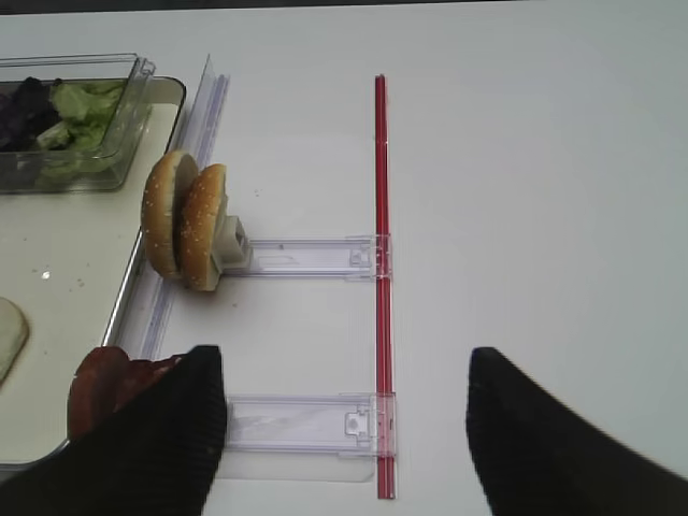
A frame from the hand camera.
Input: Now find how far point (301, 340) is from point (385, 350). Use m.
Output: approx. 0.057 metres
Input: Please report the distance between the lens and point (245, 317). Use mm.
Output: approx. 367 millimetres
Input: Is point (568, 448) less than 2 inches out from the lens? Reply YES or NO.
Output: NO
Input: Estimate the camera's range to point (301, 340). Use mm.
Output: approx. 355 millimetres
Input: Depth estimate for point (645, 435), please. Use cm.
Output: approx. 30.8 centimetres
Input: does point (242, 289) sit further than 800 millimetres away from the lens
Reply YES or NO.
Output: NO
